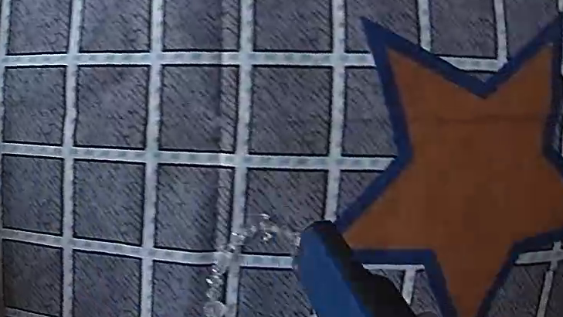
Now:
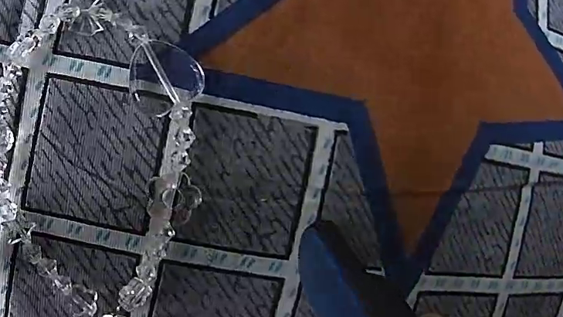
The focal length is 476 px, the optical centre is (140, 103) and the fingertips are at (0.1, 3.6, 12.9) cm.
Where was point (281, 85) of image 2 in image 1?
[383, 249]
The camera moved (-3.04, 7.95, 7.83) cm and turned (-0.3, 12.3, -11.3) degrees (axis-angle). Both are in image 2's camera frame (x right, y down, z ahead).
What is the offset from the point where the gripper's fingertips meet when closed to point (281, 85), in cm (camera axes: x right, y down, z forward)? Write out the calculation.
Match in image 1: (383, 249)
Lens distortion: too large to triangulate
Estimated depth ≈ 12.5 cm
Right of the camera = (x − centre x) × depth / focal length = (281 − 140) × 12.5 / 476 = 3.7 cm
Down from the camera = (y − centre y) × depth / focal length = (85 − 103) × 12.5 / 476 = -0.5 cm
From the fingertips = (right, down, depth) − fingertips = (3.7, -0.5, 12.5) − (0.1, 3.6, 12.9) = (3.6, -4.1, -0.4) cm
Between the fingers? no
